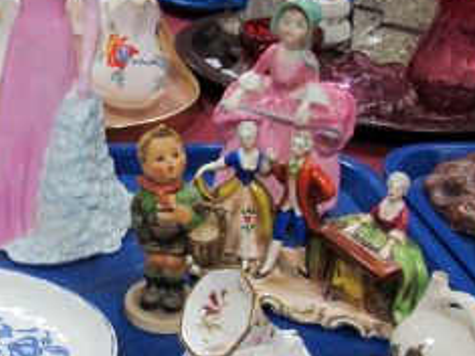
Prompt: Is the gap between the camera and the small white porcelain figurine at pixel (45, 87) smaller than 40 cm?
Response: no

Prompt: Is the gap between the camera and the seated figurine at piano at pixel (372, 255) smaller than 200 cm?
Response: yes

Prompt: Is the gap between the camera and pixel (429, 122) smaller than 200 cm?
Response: yes

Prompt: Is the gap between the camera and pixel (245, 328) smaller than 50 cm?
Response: no

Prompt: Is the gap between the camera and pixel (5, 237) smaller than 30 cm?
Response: no

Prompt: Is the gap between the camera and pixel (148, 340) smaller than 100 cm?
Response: yes

